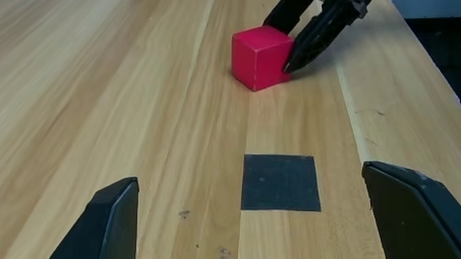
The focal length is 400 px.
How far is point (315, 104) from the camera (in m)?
0.34
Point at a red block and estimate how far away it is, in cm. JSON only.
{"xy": [260, 49], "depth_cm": 33.7}
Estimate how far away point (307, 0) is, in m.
0.38
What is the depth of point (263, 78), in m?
0.35
